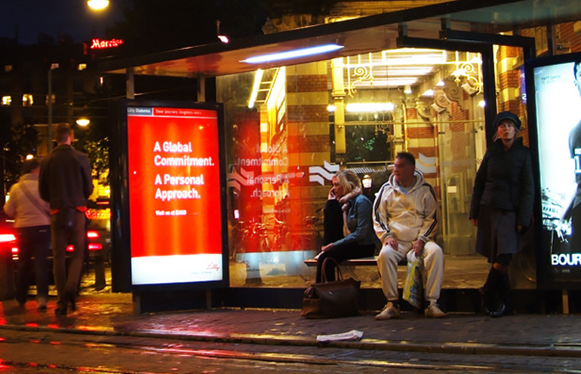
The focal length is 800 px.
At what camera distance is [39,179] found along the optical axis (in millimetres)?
9953

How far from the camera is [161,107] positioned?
391 inches

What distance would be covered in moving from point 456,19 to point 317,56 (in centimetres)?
202

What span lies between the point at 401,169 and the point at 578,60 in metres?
2.15

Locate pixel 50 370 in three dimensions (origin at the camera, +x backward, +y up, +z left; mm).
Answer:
(-6215, -1436, 1879)

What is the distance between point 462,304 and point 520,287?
25.3 inches

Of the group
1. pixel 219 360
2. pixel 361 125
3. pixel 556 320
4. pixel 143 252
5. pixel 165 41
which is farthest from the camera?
pixel 165 41

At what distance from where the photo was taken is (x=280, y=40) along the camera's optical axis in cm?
918

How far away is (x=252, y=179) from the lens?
10.9m

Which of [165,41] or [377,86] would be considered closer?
[377,86]

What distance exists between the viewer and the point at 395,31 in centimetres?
888

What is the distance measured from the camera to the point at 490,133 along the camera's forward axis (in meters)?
8.89

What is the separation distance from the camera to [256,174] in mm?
10891

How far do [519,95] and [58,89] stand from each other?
63.5 meters

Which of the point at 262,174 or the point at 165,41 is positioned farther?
the point at 165,41

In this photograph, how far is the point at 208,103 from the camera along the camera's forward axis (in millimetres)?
10117

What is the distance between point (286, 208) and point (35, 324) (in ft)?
12.1

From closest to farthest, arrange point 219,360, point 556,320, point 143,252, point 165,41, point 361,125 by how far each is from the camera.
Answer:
1. point 219,360
2. point 556,320
3. point 143,252
4. point 361,125
5. point 165,41

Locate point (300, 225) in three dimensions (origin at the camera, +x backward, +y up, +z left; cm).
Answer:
(-1099, -54, -14)

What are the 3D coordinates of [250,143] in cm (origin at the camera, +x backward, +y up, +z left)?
(-1091, 60, 55)

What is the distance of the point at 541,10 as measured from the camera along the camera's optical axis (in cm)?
841

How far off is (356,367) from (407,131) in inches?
247

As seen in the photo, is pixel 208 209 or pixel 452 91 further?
pixel 452 91
